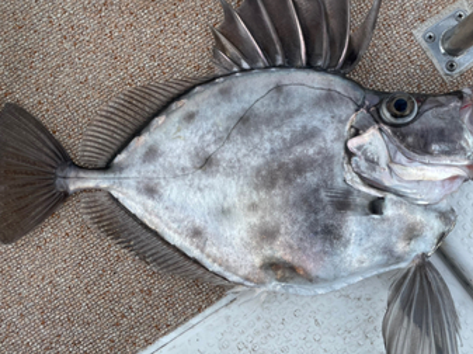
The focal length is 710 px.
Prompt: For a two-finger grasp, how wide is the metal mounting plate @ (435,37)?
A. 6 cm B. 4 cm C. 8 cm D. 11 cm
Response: A. 6 cm

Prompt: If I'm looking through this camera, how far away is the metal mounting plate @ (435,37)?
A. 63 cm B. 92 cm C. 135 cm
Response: A. 63 cm

